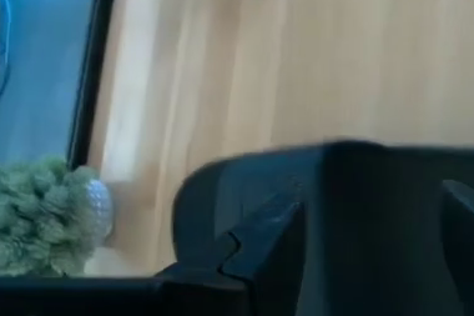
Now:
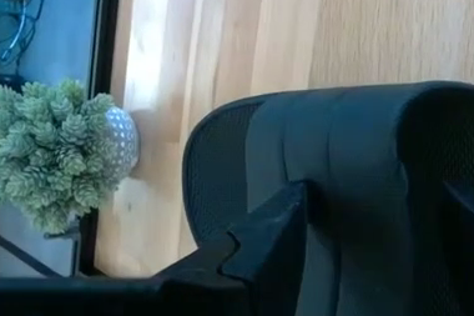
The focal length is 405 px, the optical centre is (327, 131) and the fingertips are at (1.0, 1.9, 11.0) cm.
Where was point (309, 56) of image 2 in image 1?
[271, 123]
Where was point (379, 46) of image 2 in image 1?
[323, 113]
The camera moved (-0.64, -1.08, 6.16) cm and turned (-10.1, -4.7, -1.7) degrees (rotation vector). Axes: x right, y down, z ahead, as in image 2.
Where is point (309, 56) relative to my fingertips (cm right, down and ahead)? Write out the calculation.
In image 1: (271, 123)
Lens distortion: small
Without the rotation = (271, 123) rotated by (10.1, 4.7, 1.7) degrees = (305, 50)
Shift in y = 50 - 56 = -6 px, too small to triangulate
Estimated depth: about 34.7 cm
Right of the camera = (x - centre x) * depth / focal length = (309 - 327) * 34.7 / 405 = -1.5 cm
Down from the camera = (y - centre y) * depth / focal length = (56 - 131) * 34.7 / 405 = -6.4 cm
From the fingertips = (right, down, depth) - fingertips = (-1.5, -6.4, 34.7) - (1.0, 1.9, 11.0) = (-2.5, -8.3, 23.7) cm
Between the fingers? no
